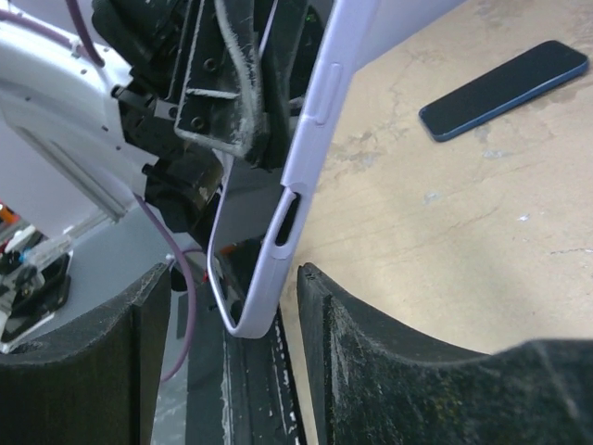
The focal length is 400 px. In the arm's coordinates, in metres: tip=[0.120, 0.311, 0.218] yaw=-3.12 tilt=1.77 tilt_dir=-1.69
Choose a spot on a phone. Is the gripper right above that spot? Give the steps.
Phone: at (550, 64)
Spot straight below the gripper: (249, 286)
Error right in the picture ≈ 0.252 m
Error up in the picture ≈ 0.306 m
Picture right, in the arm's axes = (cos(yaw), sin(yaw)) = (cos(-3.12), sin(-3.12)) = (-1.000, -0.022)
Picture up, in the arm's axes = (-sin(yaw), cos(yaw)) = (0.022, -1.000)
Move = error right × picture right + error up × picture up = 0.252 × (-1.000, -0.022) + 0.306 × (0.022, -1.000) = (-0.245, -0.312) m
Goal = tip + move = (0.120, 0.311) + (-0.245, -0.312) = (-0.125, -0.001) m
Distance to move = √((-0.245)² + (-0.312)²) = 0.397 m
Lined up (within 0.02 m)? 0.397 ≥ 0.02, so no
